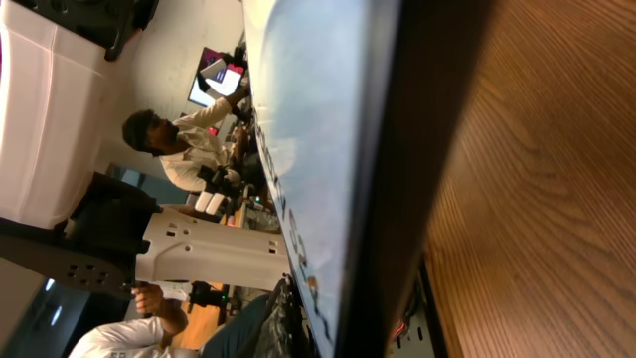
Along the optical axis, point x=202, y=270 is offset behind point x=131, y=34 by 5.4 inches.
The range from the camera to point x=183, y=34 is 136.3 inches.
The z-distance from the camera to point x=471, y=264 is 15.7 inches.
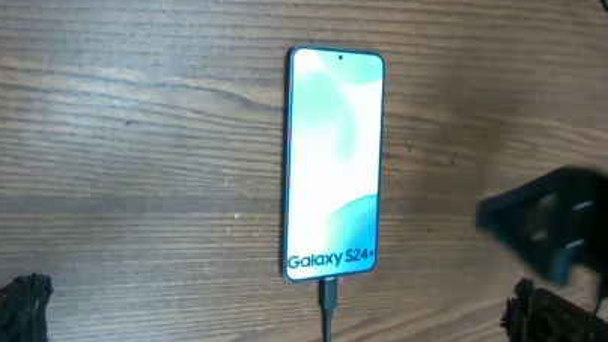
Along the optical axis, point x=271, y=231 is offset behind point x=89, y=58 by 2.7 inches.
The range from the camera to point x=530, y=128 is 17.6 inches.
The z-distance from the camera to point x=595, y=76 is 19.1 inches.
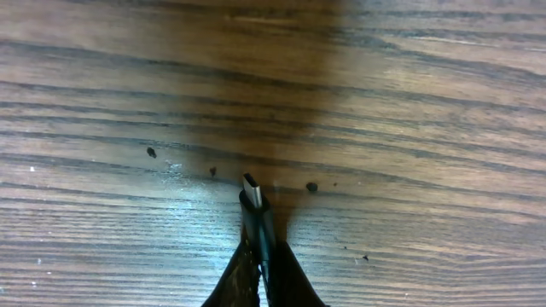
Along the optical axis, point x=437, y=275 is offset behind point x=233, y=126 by 1.5 inches.
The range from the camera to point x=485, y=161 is 3.3 inches.
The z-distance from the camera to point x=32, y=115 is 2.8 inches.
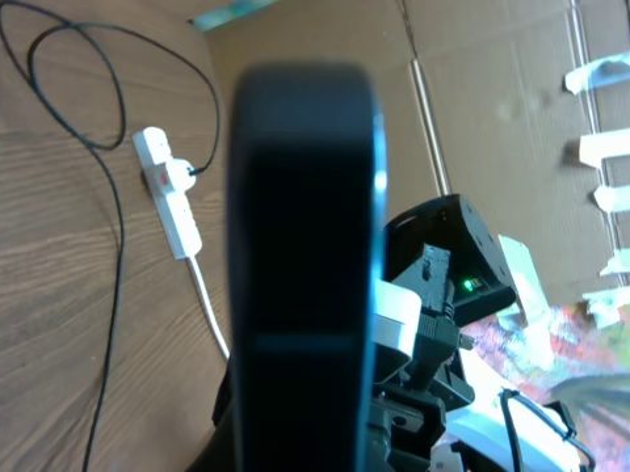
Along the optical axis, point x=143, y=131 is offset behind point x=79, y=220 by 5.0 inches.
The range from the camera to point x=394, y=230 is 9.8 inches.
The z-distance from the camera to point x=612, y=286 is 37.3 inches.
